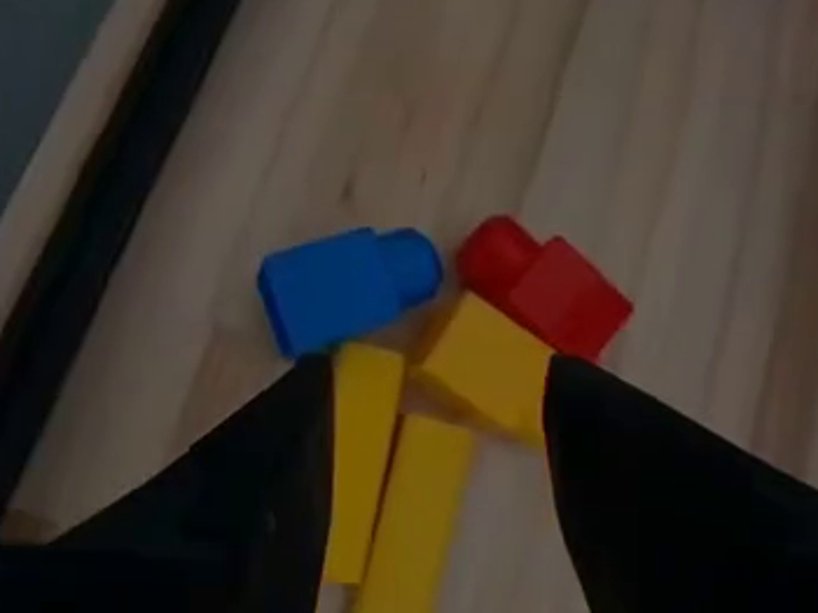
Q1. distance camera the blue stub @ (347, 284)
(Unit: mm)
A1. 243 millimetres.

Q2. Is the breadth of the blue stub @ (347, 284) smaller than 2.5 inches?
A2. Yes.

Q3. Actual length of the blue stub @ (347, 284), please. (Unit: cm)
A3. 6.1 centimetres.

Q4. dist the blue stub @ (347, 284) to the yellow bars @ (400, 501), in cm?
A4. 7.4 centimetres.

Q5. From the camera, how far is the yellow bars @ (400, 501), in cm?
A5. 24.8 centimetres.

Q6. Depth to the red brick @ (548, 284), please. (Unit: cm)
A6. 25.8 centimetres.

